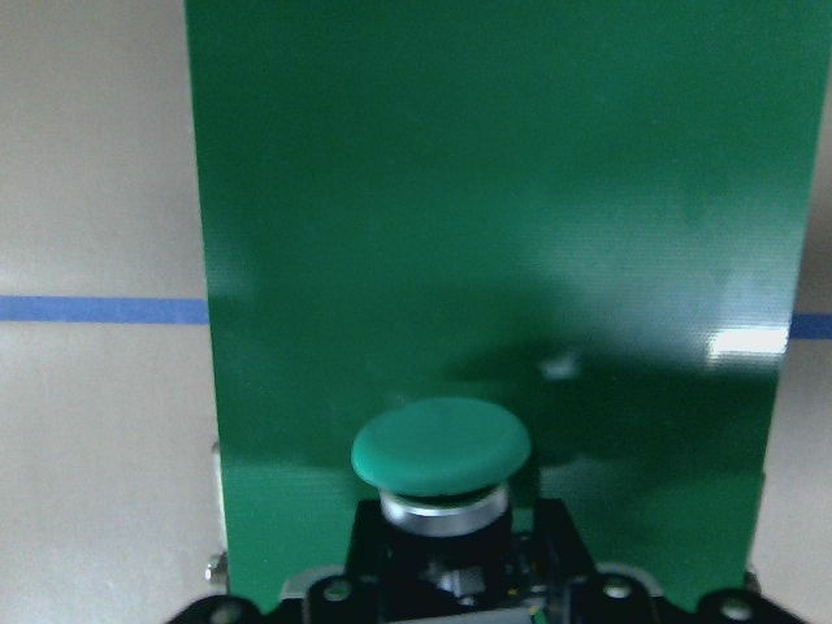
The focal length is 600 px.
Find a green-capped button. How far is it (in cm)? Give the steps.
Location: (434, 447)
Endpoints: (352, 447), (529, 447)
Size in pixels = 529 − 352 = 177 px
True size ≈ 4.4 cm
Depth = focal length × true size / size in pixels = 600 × 4.4 / 177 = 14.9 cm
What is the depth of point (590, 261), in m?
0.150
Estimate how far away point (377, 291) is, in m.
0.152
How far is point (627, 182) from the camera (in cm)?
14.5
